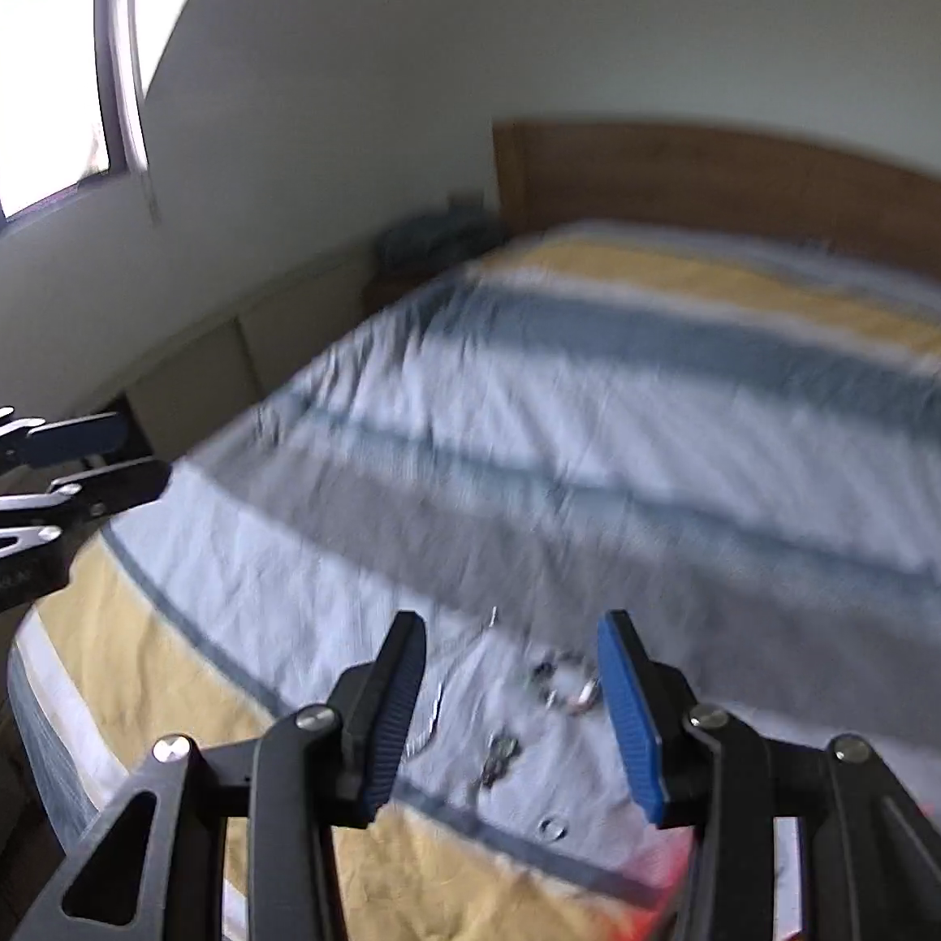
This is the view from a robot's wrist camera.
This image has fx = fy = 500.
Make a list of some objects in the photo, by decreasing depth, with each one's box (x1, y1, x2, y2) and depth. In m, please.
1. wooden nightstand: [361, 272, 438, 317], 1.790 m
2. silver ring: [537, 816, 568, 843], 0.348 m

